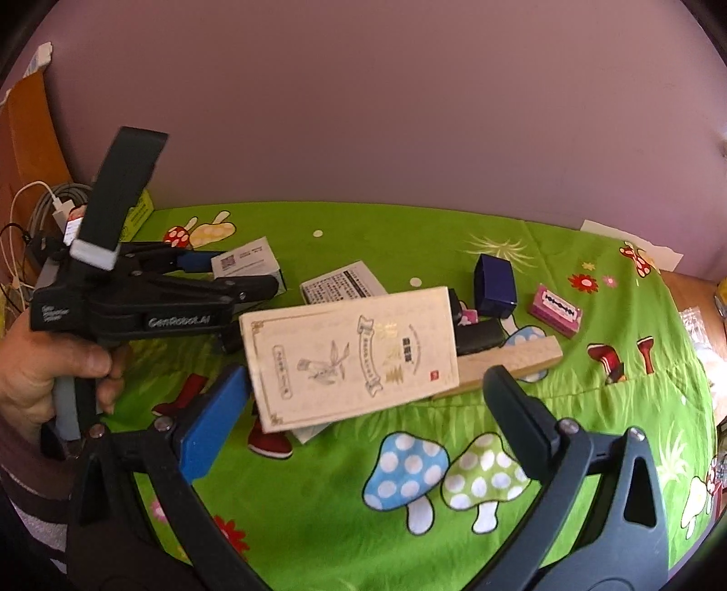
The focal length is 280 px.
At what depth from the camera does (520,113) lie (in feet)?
0.673

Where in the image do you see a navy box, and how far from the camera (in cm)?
[494, 284], 19.5 cm

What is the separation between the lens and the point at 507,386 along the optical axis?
87mm

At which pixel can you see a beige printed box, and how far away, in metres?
[352,359], 0.113 metres

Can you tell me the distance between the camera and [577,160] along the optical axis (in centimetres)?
22.2

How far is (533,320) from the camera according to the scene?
199 mm

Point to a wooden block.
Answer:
(514, 359)

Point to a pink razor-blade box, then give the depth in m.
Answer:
(555, 310), 0.191 m

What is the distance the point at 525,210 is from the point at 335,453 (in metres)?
0.310

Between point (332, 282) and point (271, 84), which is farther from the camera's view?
point (271, 84)

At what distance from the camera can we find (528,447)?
0.216ft

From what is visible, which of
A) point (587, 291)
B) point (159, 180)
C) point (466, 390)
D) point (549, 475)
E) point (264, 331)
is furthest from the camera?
point (159, 180)

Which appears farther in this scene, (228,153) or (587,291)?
(228,153)

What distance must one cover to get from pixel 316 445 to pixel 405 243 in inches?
7.50

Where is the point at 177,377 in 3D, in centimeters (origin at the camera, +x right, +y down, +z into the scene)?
(-14.5, 7.2, 16.9)

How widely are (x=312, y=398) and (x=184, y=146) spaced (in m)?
0.340

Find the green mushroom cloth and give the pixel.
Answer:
[409, 523]

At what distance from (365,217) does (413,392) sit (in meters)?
0.210

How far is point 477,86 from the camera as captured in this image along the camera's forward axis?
7.72 inches

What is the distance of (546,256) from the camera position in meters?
0.249

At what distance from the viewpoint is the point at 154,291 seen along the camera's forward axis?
111 millimetres

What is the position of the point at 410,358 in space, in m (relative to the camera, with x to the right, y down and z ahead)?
(0.019, 0.033, 0.122)
